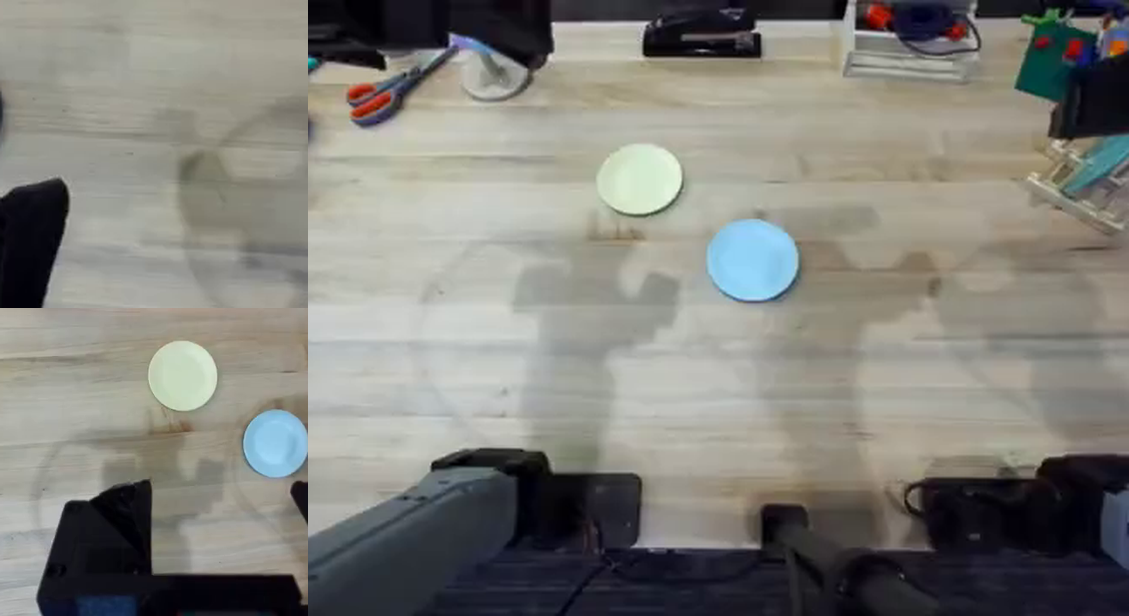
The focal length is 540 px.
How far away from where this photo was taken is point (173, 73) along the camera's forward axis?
46.1 centimetres

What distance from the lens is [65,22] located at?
0.473 meters

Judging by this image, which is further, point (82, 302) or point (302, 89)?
point (82, 302)

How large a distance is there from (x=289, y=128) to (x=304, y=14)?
0.314ft

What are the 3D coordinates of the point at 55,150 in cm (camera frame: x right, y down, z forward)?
(-8.5, -0.3, 47.8)

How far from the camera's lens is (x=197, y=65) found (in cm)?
45.8

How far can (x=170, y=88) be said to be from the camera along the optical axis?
1.514 feet

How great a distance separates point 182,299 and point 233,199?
0.318 feet

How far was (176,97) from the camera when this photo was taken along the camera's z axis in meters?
0.461

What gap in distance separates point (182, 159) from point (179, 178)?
1.7cm

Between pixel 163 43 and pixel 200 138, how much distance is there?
8.7cm

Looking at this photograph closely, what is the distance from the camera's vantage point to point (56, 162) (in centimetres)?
47.8

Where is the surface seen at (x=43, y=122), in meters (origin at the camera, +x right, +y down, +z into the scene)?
(-0.096, -0.028, 0.478)

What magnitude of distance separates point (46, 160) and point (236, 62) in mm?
184

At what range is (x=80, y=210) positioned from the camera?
18.72 inches

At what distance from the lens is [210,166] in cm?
45.8

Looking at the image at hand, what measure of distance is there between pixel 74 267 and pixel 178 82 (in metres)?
0.184

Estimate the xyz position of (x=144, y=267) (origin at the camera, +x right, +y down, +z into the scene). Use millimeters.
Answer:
(-8, 97, 468)

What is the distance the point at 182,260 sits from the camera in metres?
0.463

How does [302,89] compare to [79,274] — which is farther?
[79,274]
